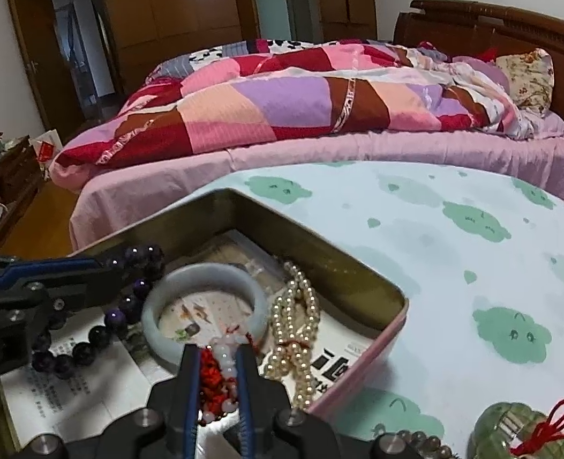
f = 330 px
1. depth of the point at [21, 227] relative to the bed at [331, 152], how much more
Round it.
Roughly 64 centimetres
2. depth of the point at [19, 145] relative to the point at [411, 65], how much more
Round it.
Roughly 28 centimetres
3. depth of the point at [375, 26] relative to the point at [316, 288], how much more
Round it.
Roughly 277 centimetres
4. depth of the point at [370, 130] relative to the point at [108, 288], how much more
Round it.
Roughly 74 centimetres
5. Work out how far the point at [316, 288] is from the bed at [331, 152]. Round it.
Roughly 67 centimetres
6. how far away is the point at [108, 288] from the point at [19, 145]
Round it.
Roughly 220 centimetres
